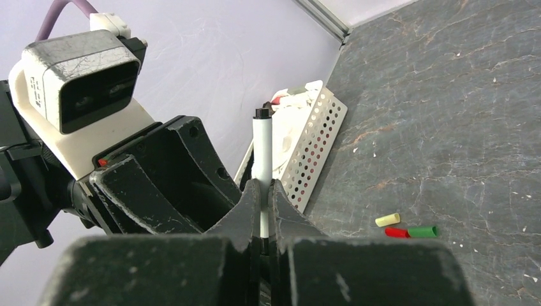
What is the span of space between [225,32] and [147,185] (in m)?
0.57

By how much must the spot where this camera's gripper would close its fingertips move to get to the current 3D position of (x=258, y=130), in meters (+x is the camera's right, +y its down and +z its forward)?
(-0.004, -0.029, -0.010)

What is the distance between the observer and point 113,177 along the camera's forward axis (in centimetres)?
13.7

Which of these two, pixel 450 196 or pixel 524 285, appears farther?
pixel 450 196

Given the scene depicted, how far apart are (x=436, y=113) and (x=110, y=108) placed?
397mm

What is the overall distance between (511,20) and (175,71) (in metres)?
0.57

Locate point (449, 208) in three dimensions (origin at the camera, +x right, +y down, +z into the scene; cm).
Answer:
(20.8, 6.3, 31.5)

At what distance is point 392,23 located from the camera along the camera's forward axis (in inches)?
22.02

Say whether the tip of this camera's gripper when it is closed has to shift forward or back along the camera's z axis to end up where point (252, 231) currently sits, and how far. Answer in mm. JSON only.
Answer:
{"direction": "back", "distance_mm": 69}

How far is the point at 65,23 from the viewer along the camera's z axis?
500 mm

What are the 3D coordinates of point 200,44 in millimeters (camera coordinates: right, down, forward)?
(-153, -242, 609)

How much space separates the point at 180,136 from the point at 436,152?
33.3 cm

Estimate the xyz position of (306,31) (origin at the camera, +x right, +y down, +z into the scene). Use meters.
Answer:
(0.098, -0.321, 0.721)

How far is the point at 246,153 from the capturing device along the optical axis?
68.0 centimetres

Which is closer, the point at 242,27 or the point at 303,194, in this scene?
the point at 303,194

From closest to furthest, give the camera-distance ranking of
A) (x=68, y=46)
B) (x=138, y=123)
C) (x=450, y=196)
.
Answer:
(x=68, y=46) → (x=138, y=123) → (x=450, y=196)

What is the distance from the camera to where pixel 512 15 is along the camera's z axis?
0.35m

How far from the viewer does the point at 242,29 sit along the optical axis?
0.65 metres

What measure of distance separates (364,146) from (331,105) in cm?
10.8

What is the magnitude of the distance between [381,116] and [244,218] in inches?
17.18

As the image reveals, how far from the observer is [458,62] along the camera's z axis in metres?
0.39

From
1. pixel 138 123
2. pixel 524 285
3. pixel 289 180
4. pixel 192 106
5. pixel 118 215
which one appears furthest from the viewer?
pixel 192 106

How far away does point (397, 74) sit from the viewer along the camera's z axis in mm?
483

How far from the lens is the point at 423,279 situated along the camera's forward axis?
1.23 inches

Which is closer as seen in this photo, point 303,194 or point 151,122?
point 151,122

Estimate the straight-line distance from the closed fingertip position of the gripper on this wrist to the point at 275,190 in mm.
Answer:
28

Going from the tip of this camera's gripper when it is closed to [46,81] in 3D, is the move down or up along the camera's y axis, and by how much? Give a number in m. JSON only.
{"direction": "up", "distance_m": 0.049}
